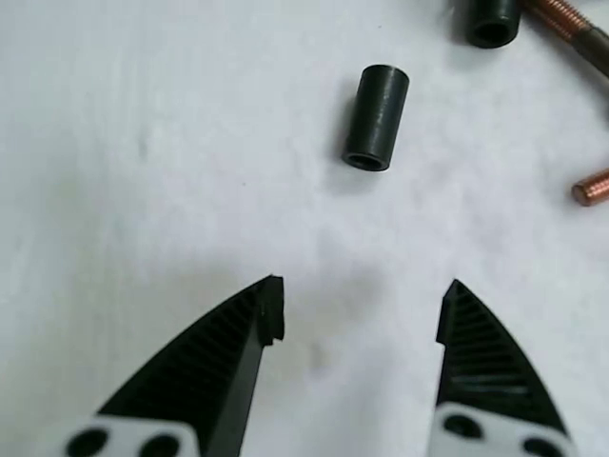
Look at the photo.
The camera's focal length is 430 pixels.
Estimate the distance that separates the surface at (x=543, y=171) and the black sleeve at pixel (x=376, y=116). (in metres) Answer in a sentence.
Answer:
A straight line from the surface at (x=543, y=171) to the black sleeve at pixel (x=376, y=116) would be 0.062 metres long.
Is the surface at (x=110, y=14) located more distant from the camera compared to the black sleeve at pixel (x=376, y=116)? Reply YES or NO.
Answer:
YES
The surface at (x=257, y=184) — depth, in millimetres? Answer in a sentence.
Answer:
From the lens, the surface at (x=257, y=184) is about 166 millimetres away.
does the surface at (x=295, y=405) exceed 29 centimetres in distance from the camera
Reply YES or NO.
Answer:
NO
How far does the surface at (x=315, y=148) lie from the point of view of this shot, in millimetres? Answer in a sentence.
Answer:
Relative to the camera, the surface at (x=315, y=148) sits at a depth of 167 millimetres.
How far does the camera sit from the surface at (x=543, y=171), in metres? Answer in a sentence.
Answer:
In camera coordinates, the surface at (x=543, y=171) has a depth of 0.153 metres.
